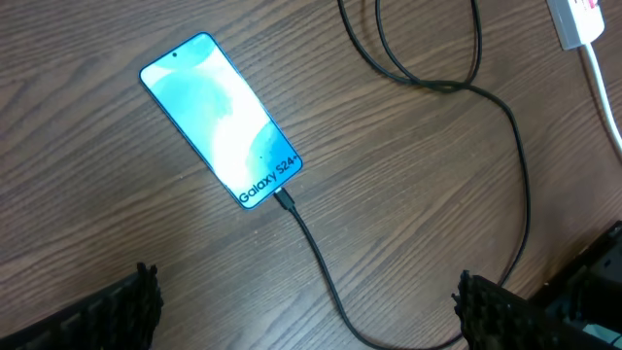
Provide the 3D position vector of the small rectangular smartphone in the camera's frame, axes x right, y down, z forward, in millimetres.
(-107, -85, 283)

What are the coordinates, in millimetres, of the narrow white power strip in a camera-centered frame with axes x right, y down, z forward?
(354, -207, 427)

